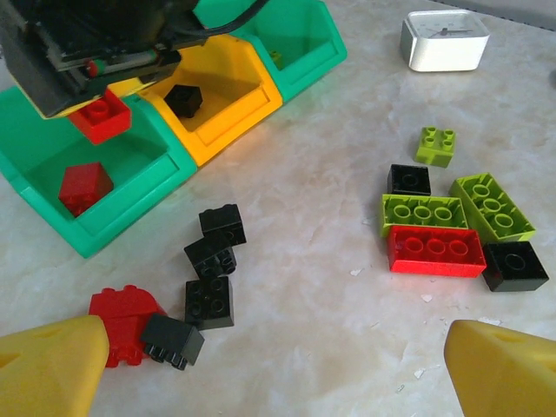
- Depth reading at the orange-yellow bin @ (228, 122), in centimeters? Round it. Return JSON.
- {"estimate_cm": 33}
- What distance separates the white clock @ (444, 39) from the camera, in centimeters? Round it. Return JSON.
- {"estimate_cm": 40}
- How far do you reckon the orange-yellow bin @ (228, 122) is from the white clock @ (444, 39), in centimeters? Round it. Return JSON.
- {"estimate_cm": 28}
- Check: the black brick @ (184, 98) nearer than 50 centimeters to camera? Return JSON.
- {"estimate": true}
- i need the depth for the point at (306, 62)
Report lengths in centimeters. Round it. Return JSON.
- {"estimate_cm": 38}
